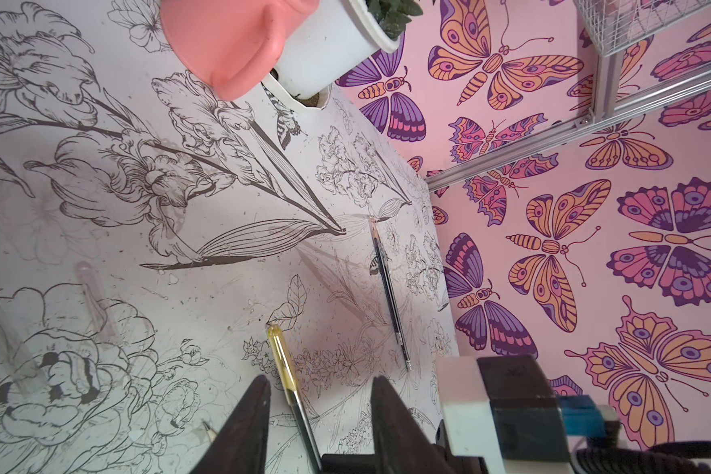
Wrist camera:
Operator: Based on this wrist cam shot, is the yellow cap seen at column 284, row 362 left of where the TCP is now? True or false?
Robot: True.
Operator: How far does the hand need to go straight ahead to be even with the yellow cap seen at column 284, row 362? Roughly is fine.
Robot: 0.11 m.
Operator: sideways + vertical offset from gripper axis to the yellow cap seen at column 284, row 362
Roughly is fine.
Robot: Left 0.04 m, then down 0.12 m.
